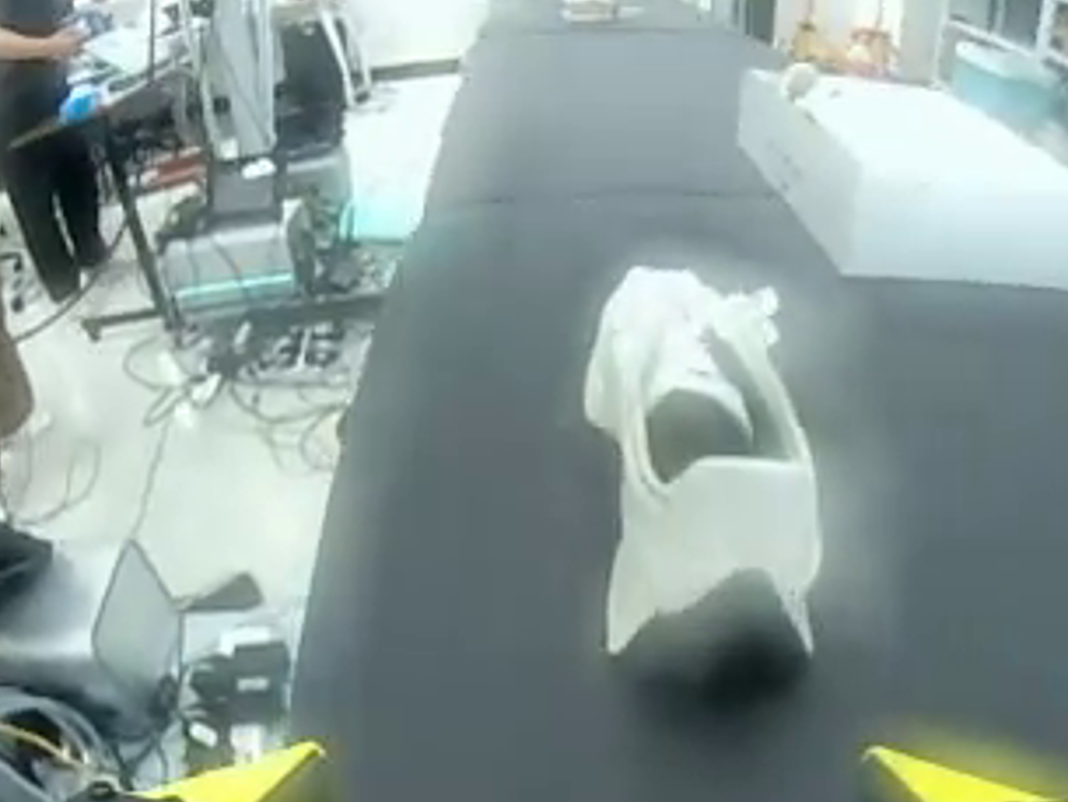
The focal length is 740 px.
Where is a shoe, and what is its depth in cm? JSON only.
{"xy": [716, 569], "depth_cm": 28.6}
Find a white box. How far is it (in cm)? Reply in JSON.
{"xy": [901, 183], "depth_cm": 54.1}
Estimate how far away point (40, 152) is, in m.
1.709
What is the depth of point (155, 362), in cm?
190.2
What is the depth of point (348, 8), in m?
3.634
